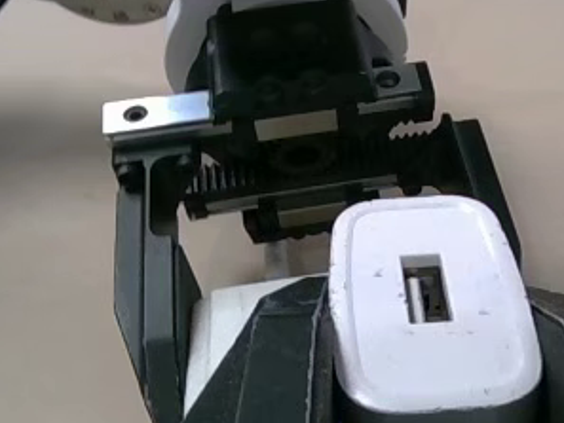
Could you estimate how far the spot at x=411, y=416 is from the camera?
7.2 cm
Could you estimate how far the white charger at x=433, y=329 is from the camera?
7.9 cm
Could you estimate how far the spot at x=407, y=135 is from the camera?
17.3 cm
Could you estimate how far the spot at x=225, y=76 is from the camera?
15.5 cm
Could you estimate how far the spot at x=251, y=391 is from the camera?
6.9 cm
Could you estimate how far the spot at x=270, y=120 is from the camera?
15.5 cm
